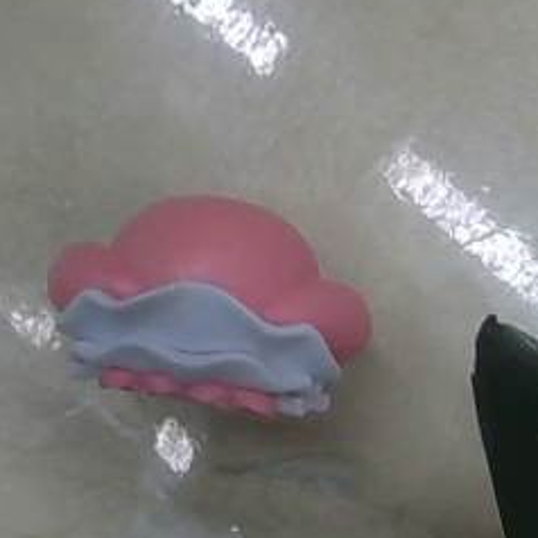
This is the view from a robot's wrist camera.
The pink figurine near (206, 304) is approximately 3.6 centimeters in width.
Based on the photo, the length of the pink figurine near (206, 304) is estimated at 5.9 centimeters.
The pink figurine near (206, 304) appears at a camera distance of 14.2 centimeters.
